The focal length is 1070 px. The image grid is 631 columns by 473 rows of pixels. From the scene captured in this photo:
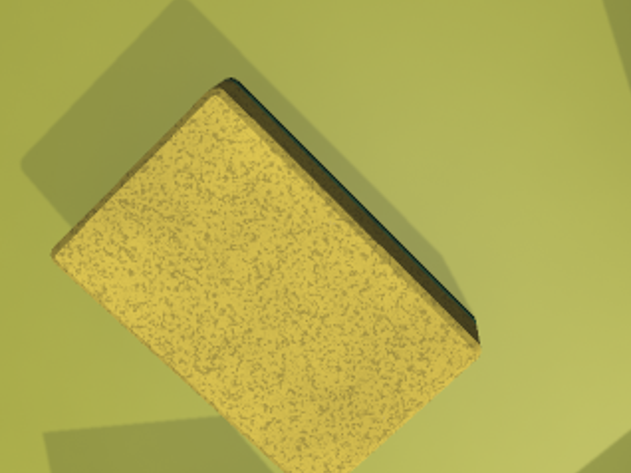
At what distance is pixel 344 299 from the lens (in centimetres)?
32.3

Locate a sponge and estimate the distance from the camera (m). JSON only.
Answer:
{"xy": [270, 289], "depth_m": 0.325}

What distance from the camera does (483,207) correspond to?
343 mm

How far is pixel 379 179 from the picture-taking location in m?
0.34

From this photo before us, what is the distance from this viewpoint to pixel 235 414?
0.34m

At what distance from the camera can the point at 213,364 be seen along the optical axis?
33.2 centimetres

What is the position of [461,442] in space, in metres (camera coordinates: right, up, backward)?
(0.050, -0.071, -0.364)

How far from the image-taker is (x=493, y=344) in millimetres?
354

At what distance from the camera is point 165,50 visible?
1.112 feet

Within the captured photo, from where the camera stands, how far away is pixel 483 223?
344mm
